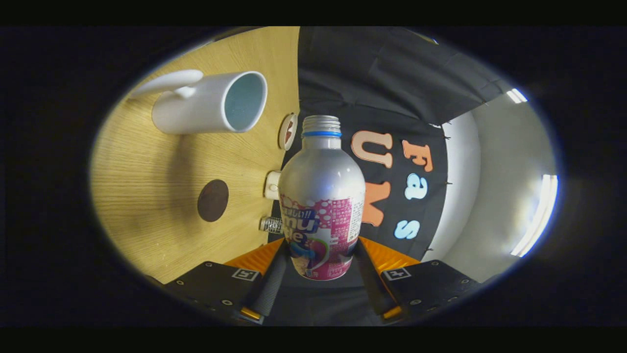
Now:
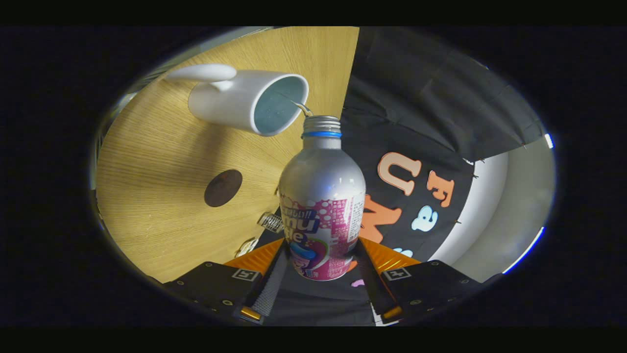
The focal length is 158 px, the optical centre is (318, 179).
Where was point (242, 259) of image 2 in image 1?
on the gripper
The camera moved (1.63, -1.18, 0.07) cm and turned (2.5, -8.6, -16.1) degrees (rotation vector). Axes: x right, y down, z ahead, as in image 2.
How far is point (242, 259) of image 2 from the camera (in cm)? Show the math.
Match in image 1: it moves with the camera, so can't triangulate
Depth by eye: about 9.3 cm
